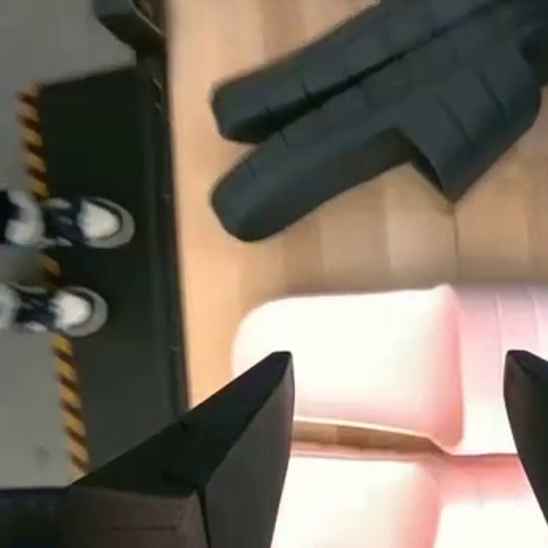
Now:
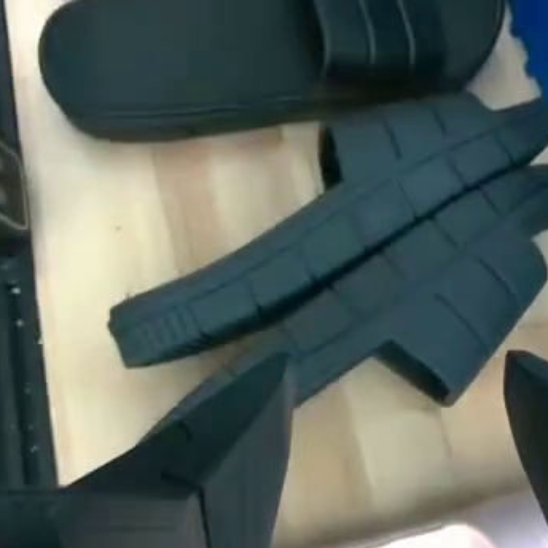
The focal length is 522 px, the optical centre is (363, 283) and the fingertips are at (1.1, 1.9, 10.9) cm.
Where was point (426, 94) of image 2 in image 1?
out of view
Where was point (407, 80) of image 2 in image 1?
out of view
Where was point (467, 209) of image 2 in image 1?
[476, 29]
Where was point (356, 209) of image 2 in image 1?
[384, 23]
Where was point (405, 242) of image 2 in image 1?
[419, 52]
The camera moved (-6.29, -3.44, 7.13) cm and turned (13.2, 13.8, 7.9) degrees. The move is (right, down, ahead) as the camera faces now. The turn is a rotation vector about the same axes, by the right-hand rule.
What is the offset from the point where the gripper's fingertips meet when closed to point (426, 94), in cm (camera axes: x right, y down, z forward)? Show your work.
Same point in image 1: out of view, so can't triangulate
Depth ≈ 30.7 cm
Right of the camera = (x - centre x) * depth / focal length = (426 - 363) * 30.7 / 522 = 3.7 cm
Down from the camera = (y - centre y) * depth / focal length = (94 - 283) * 30.7 / 522 = -11.1 cm
Offset = (right, down, depth) - fingertips = (3.7, -11.1, 30.7) - (1.1, 1.9, 10.9) = (2.6, -13.0, 19.8) cm
Between the fingers? no
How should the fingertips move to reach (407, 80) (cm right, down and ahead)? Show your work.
Same point in image 1: out of view, so can't triangulate
Depth ≈ 28.3 cm
Right of the camera = (x - centre x) * depth / focal length = (407 - 363) * 28.3 / 522 = 2.4 cm
Down from the camera = (y - centre y) * depth / focal length = (80 - 283) * 28.3 / 522 = -11.0 cm
Offset = (right, down, depth) - fingertips = (2.4, -11.0, 28.3) - (1.1, 1.9, 10.9) = (1.3, -12.9, 17.4) cm
Between the fingers? no
